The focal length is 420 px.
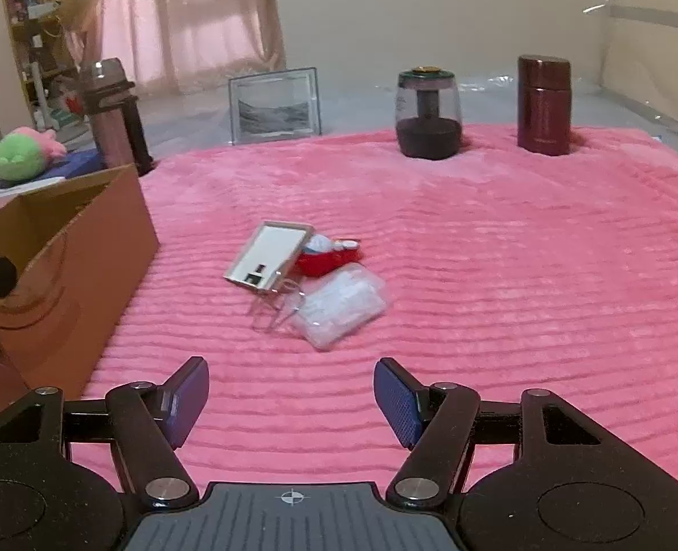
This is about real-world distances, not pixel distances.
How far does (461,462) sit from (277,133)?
964 millimetres

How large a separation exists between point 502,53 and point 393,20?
423 mm

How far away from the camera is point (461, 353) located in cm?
35.0

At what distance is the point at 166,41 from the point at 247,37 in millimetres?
472

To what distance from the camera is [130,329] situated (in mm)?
417

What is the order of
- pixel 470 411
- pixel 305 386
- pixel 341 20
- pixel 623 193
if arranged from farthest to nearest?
pixel 341 20 → pixel 623 193 → pixel 305 386 → pixel 470 411

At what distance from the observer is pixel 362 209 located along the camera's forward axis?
584 millimetres

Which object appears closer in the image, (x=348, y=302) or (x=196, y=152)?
(x=348, y=302)

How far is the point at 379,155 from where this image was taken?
76.6 centimetres

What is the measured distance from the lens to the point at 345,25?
1.31 meters

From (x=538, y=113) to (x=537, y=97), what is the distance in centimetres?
3.1

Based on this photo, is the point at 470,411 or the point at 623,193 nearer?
the point at 470,411

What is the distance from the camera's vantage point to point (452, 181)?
0.62 meters

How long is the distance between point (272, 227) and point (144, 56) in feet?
7.20

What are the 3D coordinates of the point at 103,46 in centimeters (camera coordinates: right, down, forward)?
(-136.4, -136.8, 197.4)

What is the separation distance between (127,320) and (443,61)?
1.39 metres

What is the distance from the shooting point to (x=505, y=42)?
4.299ft

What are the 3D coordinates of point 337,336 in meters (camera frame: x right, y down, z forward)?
(-0.001, 0.054, 0.376)

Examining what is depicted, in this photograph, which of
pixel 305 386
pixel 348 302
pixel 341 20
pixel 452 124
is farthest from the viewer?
pixel 341 20

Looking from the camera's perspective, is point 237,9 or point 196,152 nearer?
point 196,152

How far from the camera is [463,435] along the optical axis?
0.07 m

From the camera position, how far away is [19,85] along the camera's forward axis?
1.59 metres

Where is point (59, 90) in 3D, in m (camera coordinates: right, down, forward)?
(-1.610, -1.088, 1.926)
